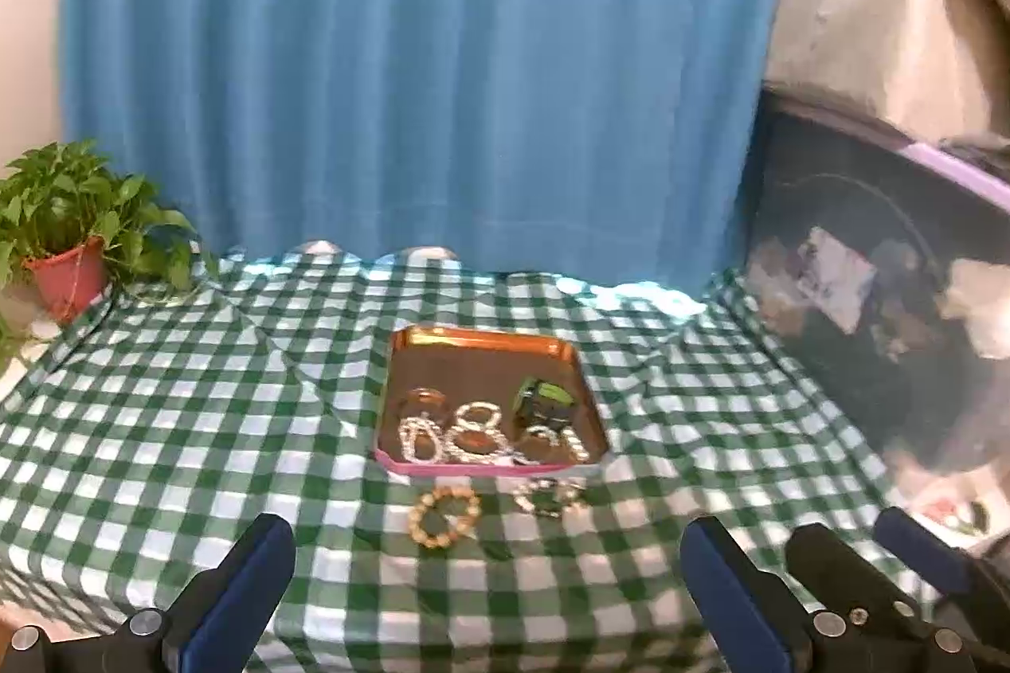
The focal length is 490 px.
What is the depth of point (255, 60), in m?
0.571
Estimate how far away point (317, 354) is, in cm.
61.5
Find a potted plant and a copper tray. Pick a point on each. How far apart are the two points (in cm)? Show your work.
Potted plant: at (78, 240), depth ≈ 54.4 cm
Copper tray: at (467, 365), depth ≈ 64.1 cm
Gap in the image plane ≈ 64.4 cm
Depth gap = 64.1 − 54.4 = 9.7 cm
Distance = √(gap in the image plane² + depth gap²) = √(64.4² + 9.7²) = 65.1 cm
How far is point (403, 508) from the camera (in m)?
0.441
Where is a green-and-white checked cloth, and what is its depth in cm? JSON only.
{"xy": [162, 423], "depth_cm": 48.0}
